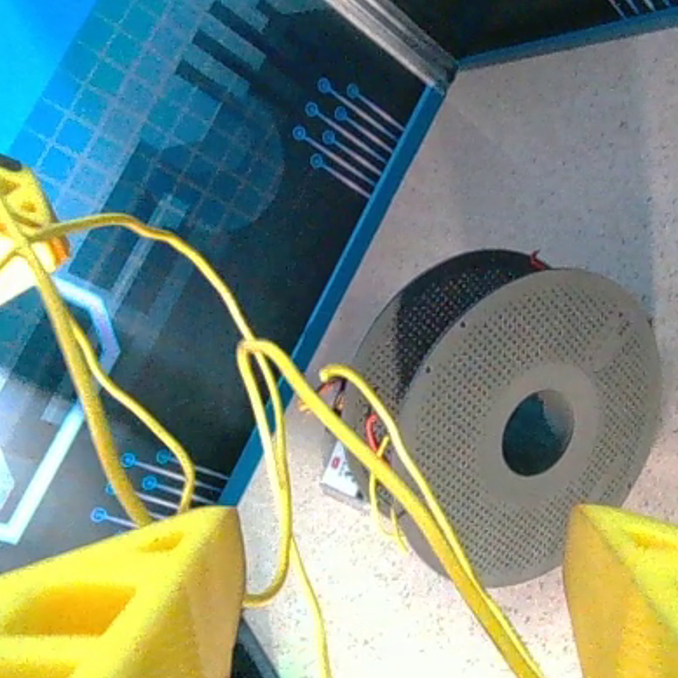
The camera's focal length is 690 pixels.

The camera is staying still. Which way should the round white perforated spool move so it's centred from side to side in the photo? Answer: Left.
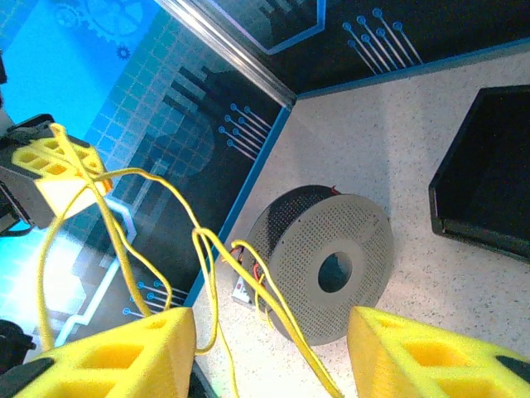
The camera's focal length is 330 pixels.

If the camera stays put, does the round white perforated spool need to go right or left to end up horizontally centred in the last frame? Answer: Left.
